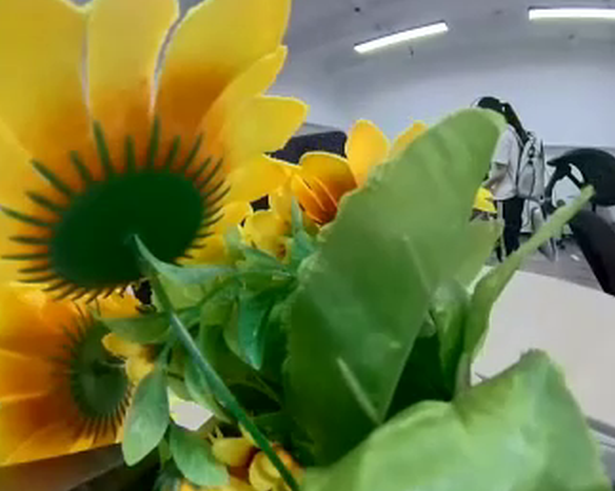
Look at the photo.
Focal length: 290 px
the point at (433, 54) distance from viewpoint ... 439.2 centimetres.
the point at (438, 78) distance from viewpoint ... 445.9 centimetres.
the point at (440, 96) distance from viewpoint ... 451.7 centimetres.
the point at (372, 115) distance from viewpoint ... 540.3 centimetres.
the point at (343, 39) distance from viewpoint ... 424.9 centimetres.
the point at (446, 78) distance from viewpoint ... 437.8 centimetres.
